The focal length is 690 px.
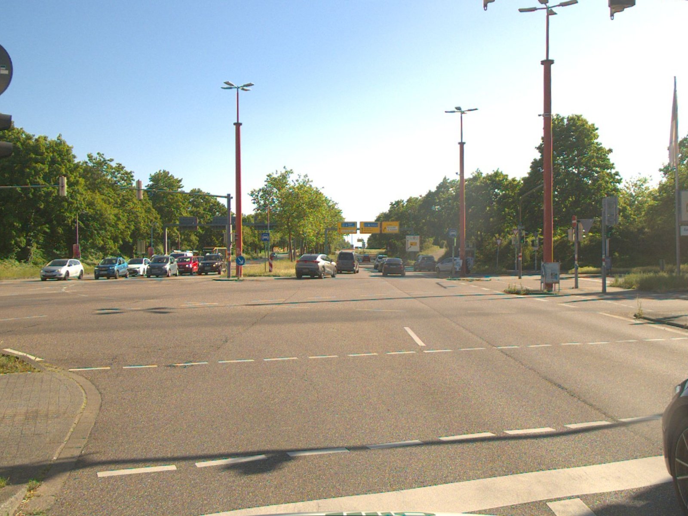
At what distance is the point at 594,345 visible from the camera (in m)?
12.6

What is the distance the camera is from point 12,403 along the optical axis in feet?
24.2

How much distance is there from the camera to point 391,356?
1095 centimetres

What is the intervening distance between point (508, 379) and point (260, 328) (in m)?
7.17

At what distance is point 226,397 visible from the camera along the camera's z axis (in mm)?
7751

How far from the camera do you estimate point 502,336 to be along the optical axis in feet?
45.3

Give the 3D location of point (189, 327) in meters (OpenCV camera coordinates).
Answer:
(-3.35, 1.43, 15.09)

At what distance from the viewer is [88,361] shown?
10359 millimetres

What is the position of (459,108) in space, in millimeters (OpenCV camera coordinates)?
(9018, -11115, 54002)

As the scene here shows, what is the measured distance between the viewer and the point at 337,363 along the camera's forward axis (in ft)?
33.6

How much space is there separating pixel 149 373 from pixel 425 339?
5.76 metres

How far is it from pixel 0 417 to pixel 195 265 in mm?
51821

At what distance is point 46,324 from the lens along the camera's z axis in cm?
1572

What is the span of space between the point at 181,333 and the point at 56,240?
229 ft

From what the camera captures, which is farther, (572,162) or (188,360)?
(572,162)

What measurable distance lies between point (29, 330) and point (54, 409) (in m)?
8.16

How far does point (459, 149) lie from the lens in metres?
55.1

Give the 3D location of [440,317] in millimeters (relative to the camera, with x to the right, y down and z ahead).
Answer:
(2463, 1434, 17722)

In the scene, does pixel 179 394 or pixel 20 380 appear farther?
pixel 20 380

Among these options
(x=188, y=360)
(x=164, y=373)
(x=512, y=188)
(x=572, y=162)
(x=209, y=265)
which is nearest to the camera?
(x=164, y=373)

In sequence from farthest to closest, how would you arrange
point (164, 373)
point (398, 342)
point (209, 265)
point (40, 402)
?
point (209, 265)
point (398, 342)
point (164, 373)
point (40, 402)

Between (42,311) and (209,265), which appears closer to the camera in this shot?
(42,311)

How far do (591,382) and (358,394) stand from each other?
10.0ft
